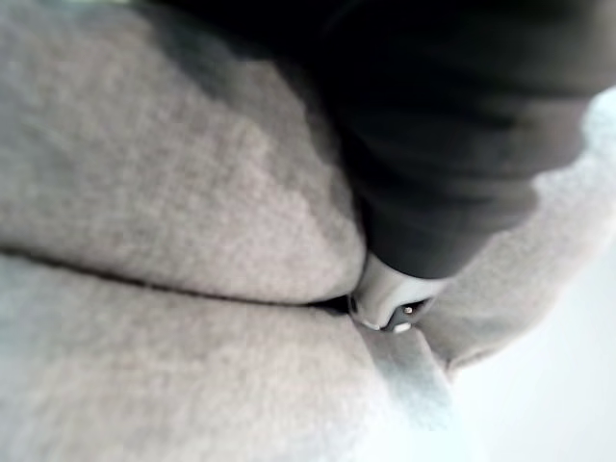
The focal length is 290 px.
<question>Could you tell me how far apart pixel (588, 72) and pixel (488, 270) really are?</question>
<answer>Roughly 5.9 cm</answer>
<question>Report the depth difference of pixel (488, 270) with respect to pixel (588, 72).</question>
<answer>Roughly 4.6 cm</answer>
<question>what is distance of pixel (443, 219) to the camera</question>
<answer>Roughly 6.2 cm</answer>
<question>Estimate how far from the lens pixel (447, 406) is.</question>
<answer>Roughly 9.0 cm</answer>
